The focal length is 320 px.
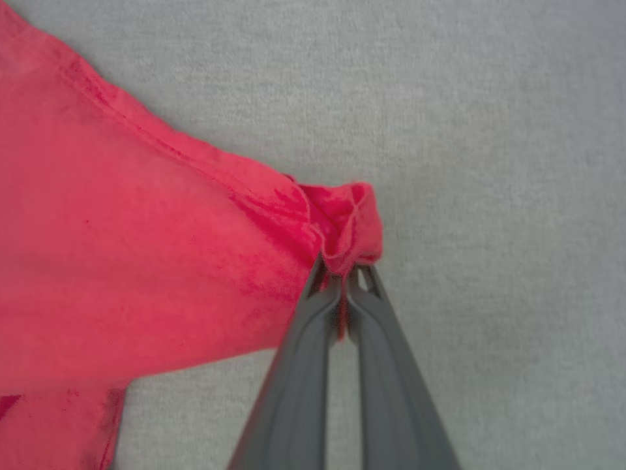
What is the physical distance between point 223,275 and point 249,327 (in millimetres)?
31

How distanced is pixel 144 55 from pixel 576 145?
0.277m

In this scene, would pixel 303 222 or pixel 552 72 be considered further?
pixel 552 72

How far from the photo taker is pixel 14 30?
20.5cm

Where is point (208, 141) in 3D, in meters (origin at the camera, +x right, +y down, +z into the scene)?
(-0.060, -0.054, 0.189)

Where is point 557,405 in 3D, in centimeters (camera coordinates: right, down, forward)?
(13.8, 9.7, 16.5)

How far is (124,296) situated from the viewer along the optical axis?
17.8 cm

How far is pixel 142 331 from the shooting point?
0.176 metres

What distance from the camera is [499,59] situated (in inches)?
7.56

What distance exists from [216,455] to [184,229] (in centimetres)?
12.1

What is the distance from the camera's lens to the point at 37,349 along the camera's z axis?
6.92 inches

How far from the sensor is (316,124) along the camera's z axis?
0.615 feet

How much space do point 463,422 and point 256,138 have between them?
0.197m

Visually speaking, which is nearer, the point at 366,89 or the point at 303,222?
the point at 303,222

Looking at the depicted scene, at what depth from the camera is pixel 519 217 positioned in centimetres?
17.6

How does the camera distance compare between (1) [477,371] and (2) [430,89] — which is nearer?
(1) [477,371]

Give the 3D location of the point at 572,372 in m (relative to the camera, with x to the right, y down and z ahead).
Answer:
(0.148, 0.079, 0.166)

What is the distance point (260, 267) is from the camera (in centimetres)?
17.3

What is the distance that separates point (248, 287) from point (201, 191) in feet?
0.194

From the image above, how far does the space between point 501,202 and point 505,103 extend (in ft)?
0.211

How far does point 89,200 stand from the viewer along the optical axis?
0.185 metres
